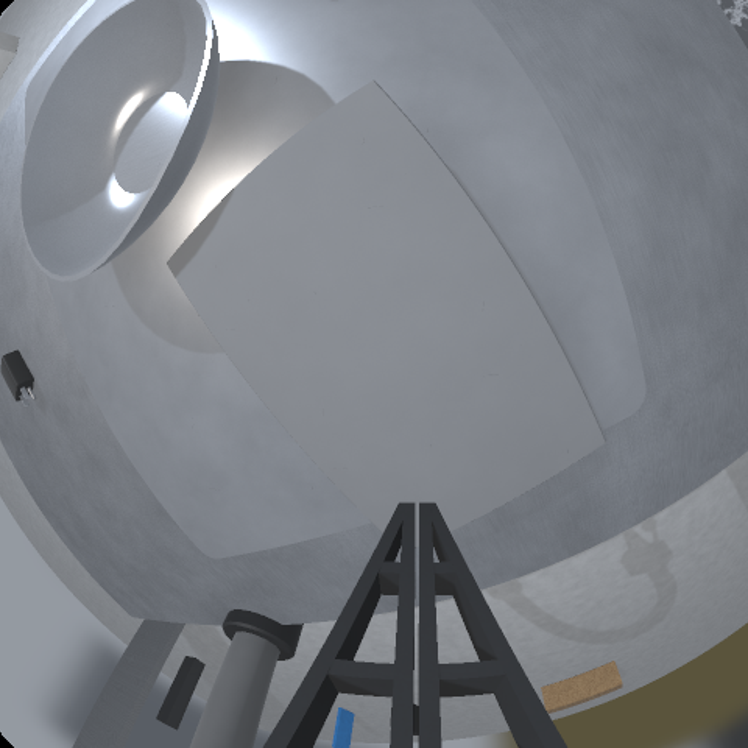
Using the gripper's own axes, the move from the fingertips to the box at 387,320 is 1 cm left, 4 cm up and 6 cm forward.
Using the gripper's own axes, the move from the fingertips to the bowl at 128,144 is 20 cm left, 17 cm up and 10 cm forward.
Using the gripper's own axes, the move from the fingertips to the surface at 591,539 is 14 cm right, 13 cm down and 10 cm forward.
